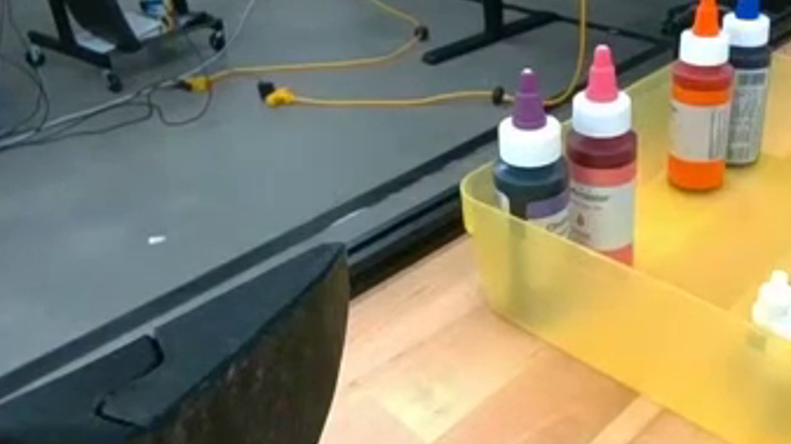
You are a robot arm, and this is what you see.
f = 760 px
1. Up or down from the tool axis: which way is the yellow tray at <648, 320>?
The gripper should go down.
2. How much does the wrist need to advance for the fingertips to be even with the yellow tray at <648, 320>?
Around 0.164 metres to go.
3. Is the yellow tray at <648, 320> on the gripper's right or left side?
The yellow tray at <648, 320>? right.
